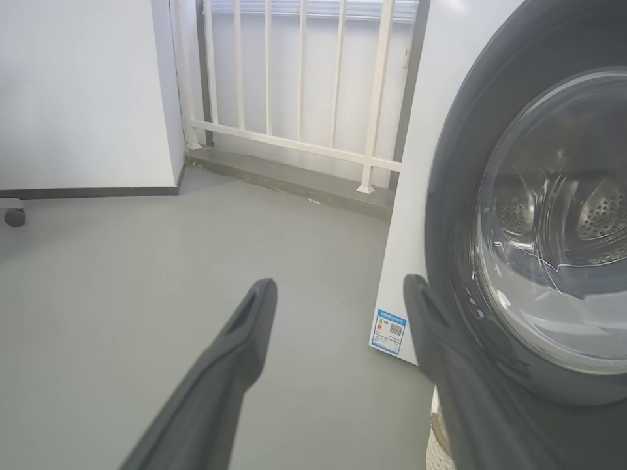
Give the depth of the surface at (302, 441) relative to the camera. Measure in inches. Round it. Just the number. 22
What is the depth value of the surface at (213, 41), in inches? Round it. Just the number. 58
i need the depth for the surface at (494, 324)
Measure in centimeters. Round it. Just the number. 52
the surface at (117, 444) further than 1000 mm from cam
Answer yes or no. no
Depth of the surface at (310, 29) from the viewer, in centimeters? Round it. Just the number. 122
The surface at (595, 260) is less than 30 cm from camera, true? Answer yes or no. no
